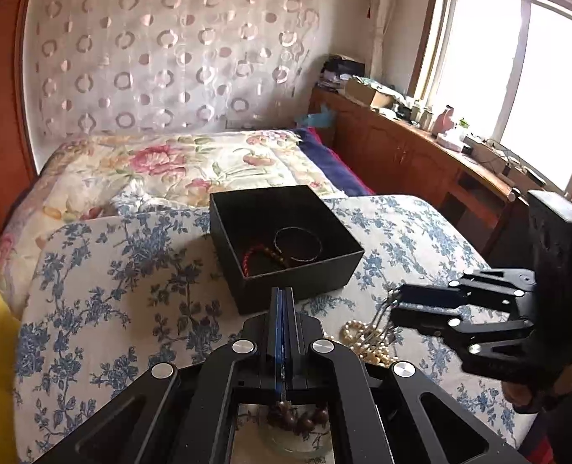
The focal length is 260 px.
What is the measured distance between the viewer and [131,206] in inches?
26.07

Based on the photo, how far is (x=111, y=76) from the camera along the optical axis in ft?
4.24

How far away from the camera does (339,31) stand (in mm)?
1755

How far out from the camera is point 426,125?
1.47 metres

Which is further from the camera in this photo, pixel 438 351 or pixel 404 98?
pixel 404 98

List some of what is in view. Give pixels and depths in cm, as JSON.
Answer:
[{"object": "open black square cardboard box", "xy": [286, 239], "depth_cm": 31.5}]

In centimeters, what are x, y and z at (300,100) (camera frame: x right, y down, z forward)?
(13.3, -116.4, 207.4)

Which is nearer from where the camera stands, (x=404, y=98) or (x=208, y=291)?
(x=208, y=291)

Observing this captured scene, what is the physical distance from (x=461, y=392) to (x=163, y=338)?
1.003 feet

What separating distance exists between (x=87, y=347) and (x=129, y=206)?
23.30 inches

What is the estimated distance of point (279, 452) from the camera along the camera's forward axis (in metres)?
0.14

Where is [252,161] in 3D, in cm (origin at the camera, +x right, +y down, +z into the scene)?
(-15.2, -31.6, 112.3)

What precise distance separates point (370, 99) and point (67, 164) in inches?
72.05

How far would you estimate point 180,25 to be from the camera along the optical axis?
1285 mm

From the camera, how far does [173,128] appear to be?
5.907ft

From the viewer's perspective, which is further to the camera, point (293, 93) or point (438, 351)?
point (293, 93)

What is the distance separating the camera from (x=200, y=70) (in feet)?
5.24

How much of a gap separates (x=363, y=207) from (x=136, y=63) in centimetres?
190.5
